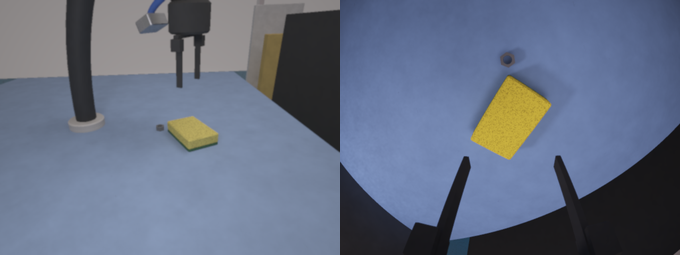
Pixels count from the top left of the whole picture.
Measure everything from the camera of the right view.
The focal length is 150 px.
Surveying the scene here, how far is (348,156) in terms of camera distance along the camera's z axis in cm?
28.2

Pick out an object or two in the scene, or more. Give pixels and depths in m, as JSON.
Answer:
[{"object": "sponge", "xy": [510, 118], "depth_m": 0.211}, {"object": "nut", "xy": [504, 55], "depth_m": 0.191}]

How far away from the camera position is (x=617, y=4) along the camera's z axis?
0.154m

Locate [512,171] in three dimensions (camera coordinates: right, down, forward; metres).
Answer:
(0.005, 0.083, 0.286)

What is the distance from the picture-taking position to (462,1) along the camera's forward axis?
0.163 m

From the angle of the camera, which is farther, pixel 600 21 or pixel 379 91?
pixel 379 91

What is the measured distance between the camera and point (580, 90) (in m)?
0.222

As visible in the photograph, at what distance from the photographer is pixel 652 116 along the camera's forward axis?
9.46 inches

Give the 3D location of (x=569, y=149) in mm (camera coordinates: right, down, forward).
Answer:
(110, 41, 267)

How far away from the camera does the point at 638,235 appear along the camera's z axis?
278 mm

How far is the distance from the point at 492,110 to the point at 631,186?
23.39 inches

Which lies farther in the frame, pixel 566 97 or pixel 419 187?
pixel 419 187

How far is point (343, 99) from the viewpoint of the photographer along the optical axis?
0.210 metres

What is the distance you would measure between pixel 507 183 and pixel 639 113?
0.313 metres

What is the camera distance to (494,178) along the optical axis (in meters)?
0.294

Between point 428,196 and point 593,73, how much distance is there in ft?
1.447

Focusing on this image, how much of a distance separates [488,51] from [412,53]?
0.124m

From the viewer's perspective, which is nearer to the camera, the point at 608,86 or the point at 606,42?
the point at 606,42
